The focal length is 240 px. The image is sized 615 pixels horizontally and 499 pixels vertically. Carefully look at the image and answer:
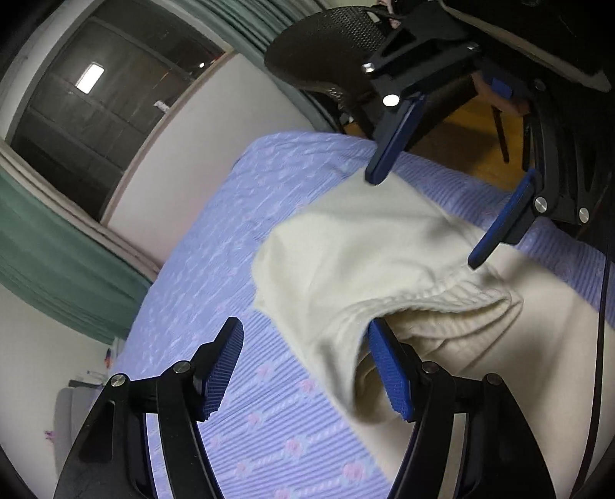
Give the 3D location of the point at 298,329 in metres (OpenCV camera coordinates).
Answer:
(-0.007, 0.074, 0.248)

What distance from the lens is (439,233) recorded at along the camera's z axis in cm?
19.9

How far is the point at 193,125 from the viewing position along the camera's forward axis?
1209 millimetres

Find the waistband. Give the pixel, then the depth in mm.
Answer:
(441,295), 167 mm

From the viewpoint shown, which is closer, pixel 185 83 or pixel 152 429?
pixel 152 429

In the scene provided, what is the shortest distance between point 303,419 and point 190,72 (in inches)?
74.73

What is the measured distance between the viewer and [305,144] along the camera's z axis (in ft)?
1.673

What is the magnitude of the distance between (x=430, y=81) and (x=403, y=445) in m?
0.264

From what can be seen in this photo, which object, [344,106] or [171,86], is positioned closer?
[344,106]

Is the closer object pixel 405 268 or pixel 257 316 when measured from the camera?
pixel 405 268

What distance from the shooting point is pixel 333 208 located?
289 mm

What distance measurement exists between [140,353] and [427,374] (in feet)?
2.803

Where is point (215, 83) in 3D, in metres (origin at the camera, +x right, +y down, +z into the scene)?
(-0.574, -1.130, 1.110)

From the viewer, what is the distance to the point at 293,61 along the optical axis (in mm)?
608

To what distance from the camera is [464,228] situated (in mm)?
197

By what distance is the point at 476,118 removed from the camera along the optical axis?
0.728 m

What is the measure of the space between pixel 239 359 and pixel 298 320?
4.94 inches

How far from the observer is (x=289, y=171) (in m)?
0.489
